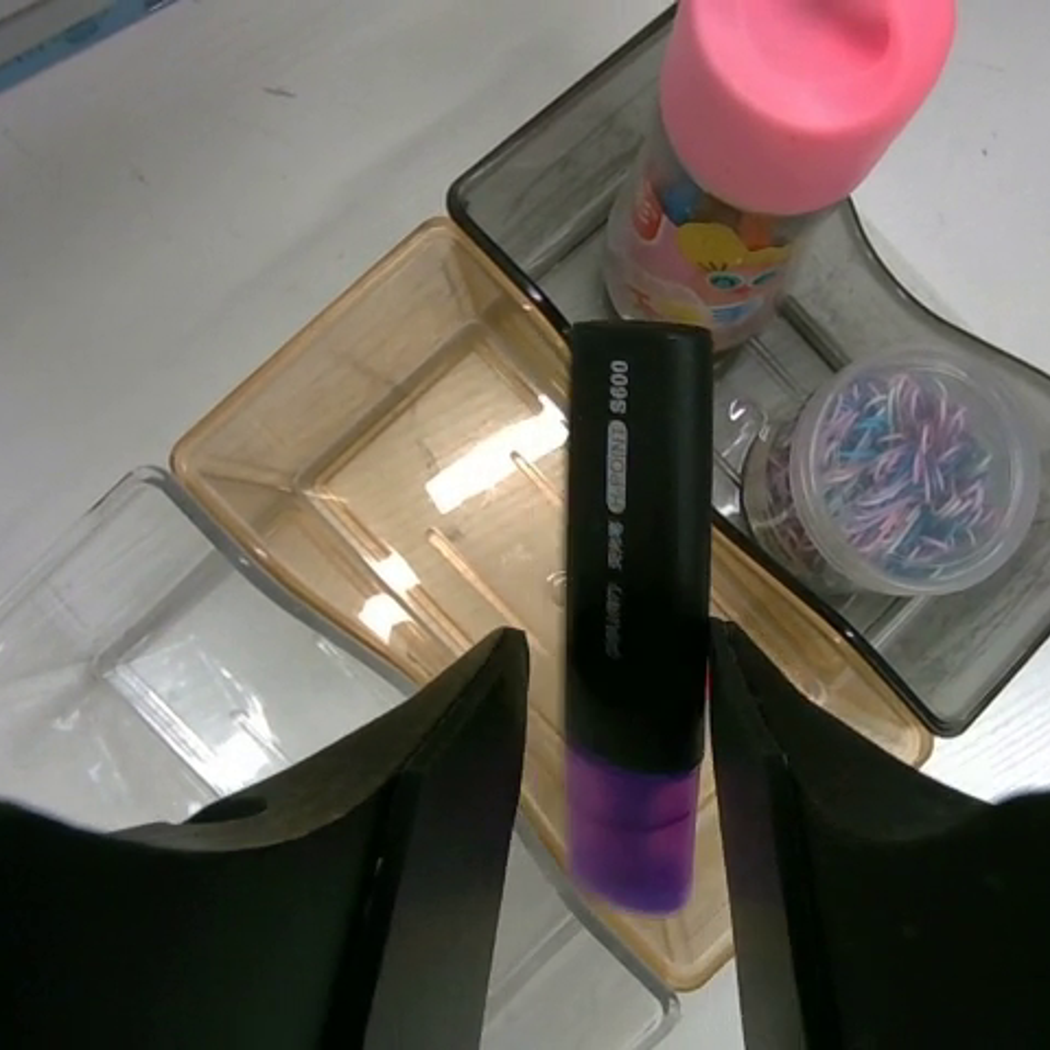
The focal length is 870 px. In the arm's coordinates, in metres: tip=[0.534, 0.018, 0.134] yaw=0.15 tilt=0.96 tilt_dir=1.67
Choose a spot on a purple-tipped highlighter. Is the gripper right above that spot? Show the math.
Purple-tipped highlighter: at (639, 547)
Where the gripper would land: (616, 642)
Error right in the picture: about 0.003 m
Error up in the picture: about 0.016 m
Picture right, in the arm's axes = (cos(yaw), sin(yaw)) = (cos(0.15), sin(0.15)) = (0.989, 0.149)
Picture up, in the arm's axes = (-sin(yaw), cos(yaw)) = (-0.149, 0.989)
Move = error right * picture right + error up * picture up = 0.003 * (0.989, 0.149) + 0.016 * (-0.149, 0.989) = (0.001, 0.016) m
New position = tip + move = (0.534, 0.018) + (0.001, 0.016) = (0.535, 0.034) m
Distance to move = sqrt(0.001^2 + 0.016^2) = 0.016 m
Lined up (within 0.02 m)? 0.016 < 0.02, so yes
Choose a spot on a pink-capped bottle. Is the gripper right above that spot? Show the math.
Pink-capped bottle: at (786, 88)
Where the gripper would land: (616, 642)
Error right in the picture: about 0.025 m
Error up in the picture: about 0.082 m
Picture right, in the arm's axes = (cos(yaw), sin(yaw)) = (cos(0.15), sin(0.15)) = (0.989, 0.149)
Picture up, in the arm's axes = (-sin(yaw), cos(yaw)) = (-0.149, 0.989)
Move = error right * picture right + error up * picture up = 0.025 * (0.989, 0.149) + 0.082 * (-0.149, 0.989) = (0.013, 0.085) m
New position = tip + move = (0.534, 0.018) + (0.013, 0.085) = (0.547, 0.103) m
Distance to move = sqrt(0.013^2 + 0.085^2) = 0.086 m
Lined up (within 0.02 m)? 0.086 >= 0.02, so no
